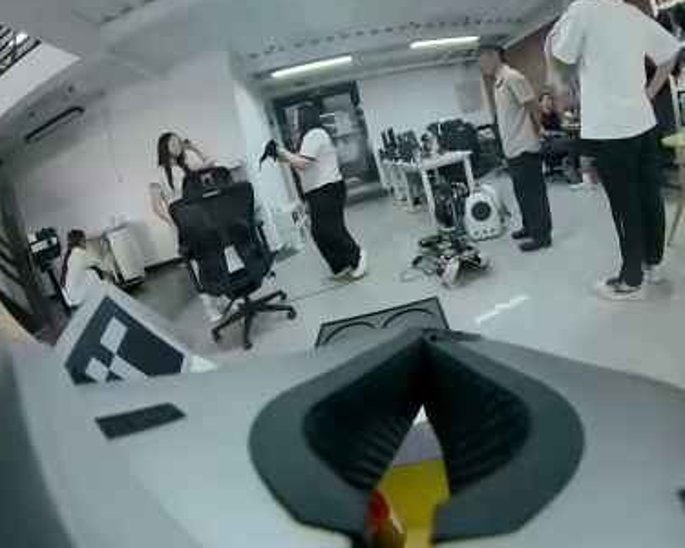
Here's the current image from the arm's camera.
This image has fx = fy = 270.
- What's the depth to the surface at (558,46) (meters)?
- around 0.643 meters
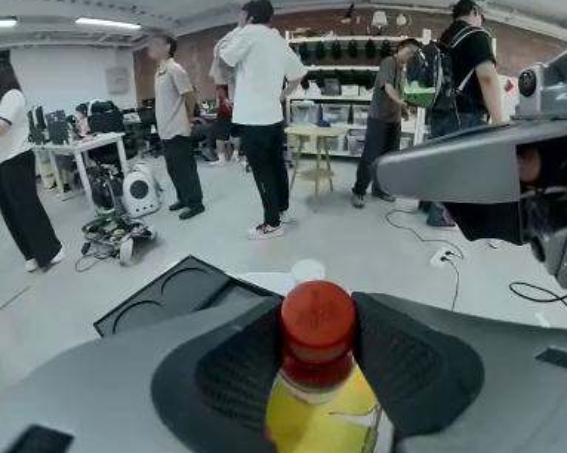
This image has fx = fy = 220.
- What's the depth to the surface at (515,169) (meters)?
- around 0.068 meters
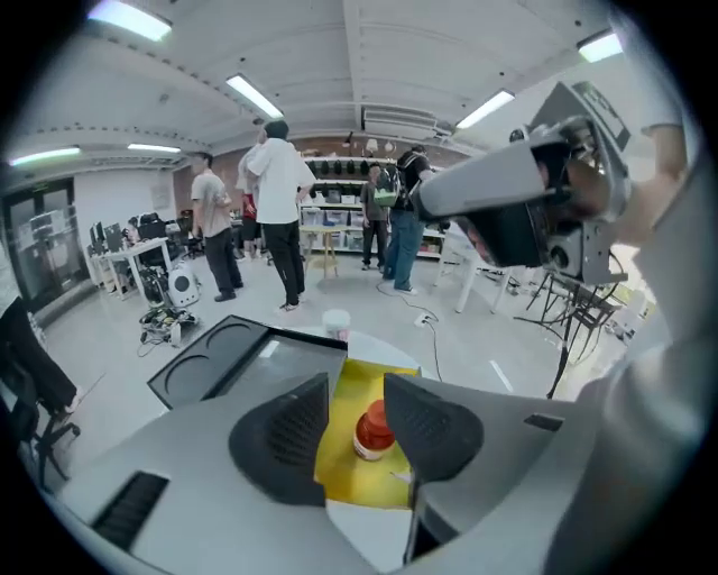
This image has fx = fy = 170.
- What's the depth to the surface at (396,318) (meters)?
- around 1.624 meters
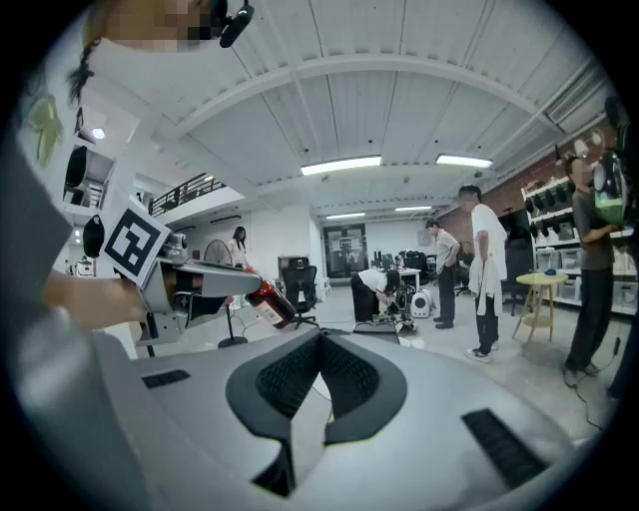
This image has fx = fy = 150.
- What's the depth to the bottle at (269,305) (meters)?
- around 0.191 meters
